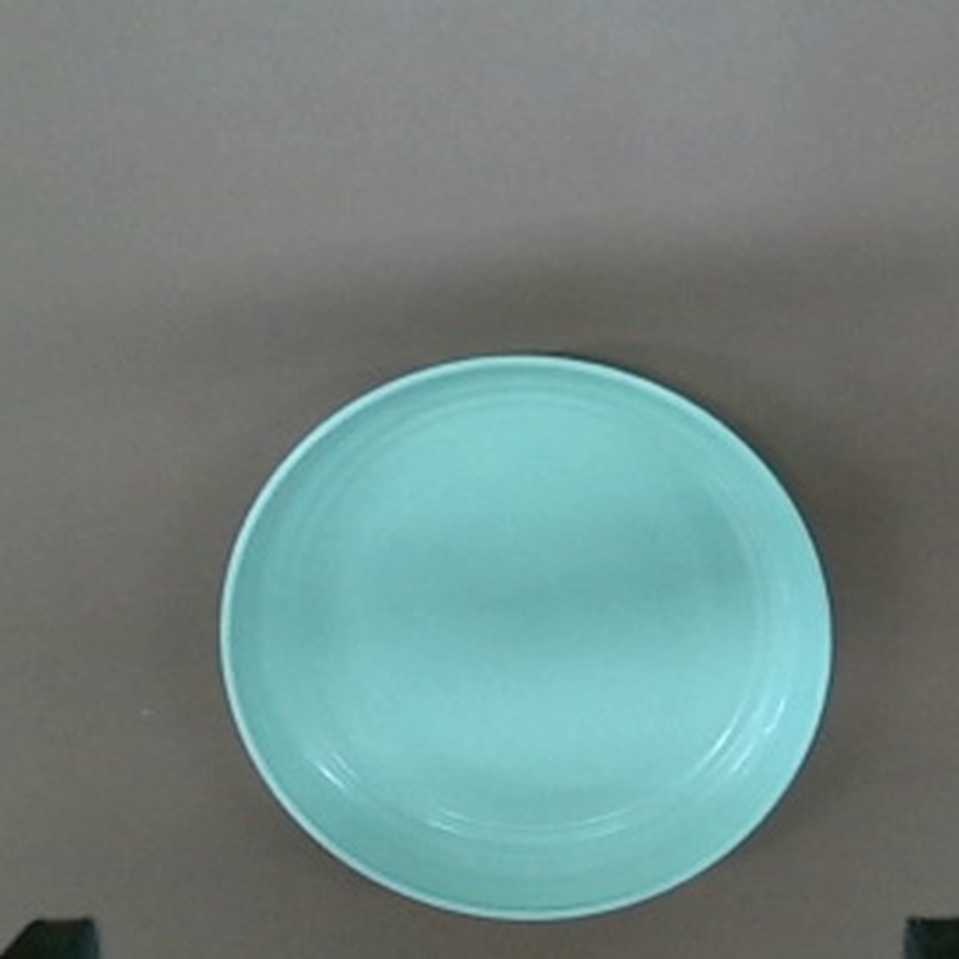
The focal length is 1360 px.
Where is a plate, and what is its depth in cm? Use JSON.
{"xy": [530, 603], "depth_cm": 45.8}
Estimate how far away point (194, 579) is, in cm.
46.2
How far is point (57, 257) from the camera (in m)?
0.435
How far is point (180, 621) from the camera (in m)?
0.466
